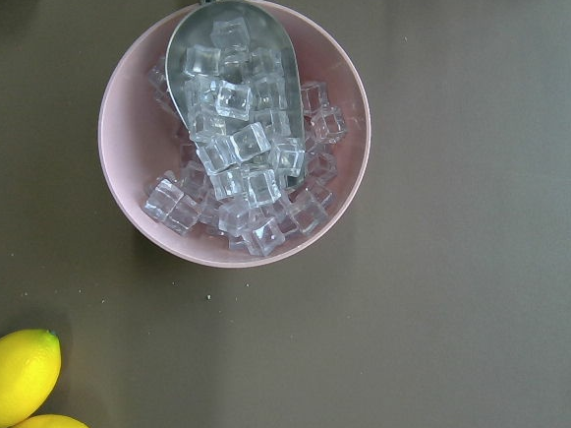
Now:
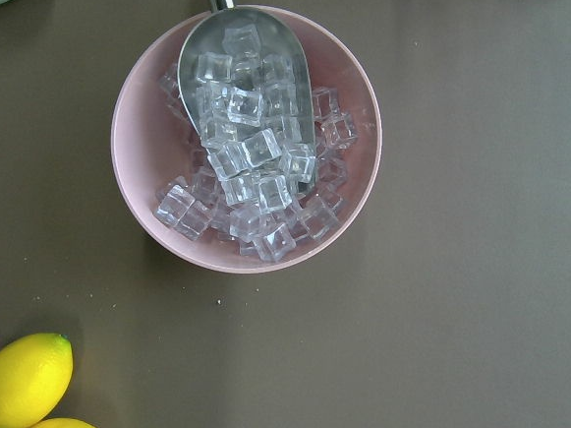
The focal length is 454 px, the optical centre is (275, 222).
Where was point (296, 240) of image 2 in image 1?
[285, 235]
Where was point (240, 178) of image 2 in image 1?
[229, 172]
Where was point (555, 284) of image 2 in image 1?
[543, 278]
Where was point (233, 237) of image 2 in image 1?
[222, 232]
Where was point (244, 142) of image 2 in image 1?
[232, 136]
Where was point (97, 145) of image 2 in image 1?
[85, 139]
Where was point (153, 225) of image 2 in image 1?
[141, 220]
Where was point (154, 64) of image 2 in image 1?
[142, 57]
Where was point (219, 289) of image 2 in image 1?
[209, 284]
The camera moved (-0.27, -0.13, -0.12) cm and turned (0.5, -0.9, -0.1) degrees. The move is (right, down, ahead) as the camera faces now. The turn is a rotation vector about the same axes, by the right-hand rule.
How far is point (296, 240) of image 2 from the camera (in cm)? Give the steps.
In image 1: (285, 235)
Lens distortion: small
Without the rotation = (285, 235) rotated by (-0.5, 0.9, 0.1) degrees = (292, 239)
Parallax in x = 292 - 296 = -4 px, too small to triangulate
Depth ≈ 34.8 cm
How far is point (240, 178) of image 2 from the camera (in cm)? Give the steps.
In image 1: (229, 172)
Lens distortion: small
Without the rotation = (229, 172) rotated by (-0.5, 0.9, 0.1) degrees = (236, 176)
Parallax in x = 236 - 240 = -4 px, too small to triangulate
Depth ≈ 34.0 cm
